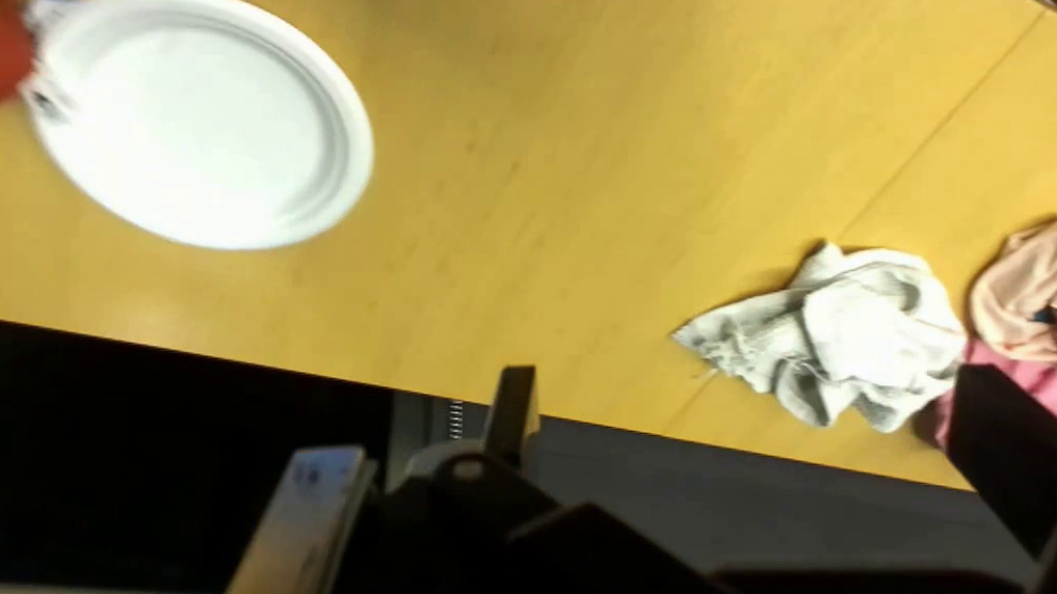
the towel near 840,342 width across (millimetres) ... 170
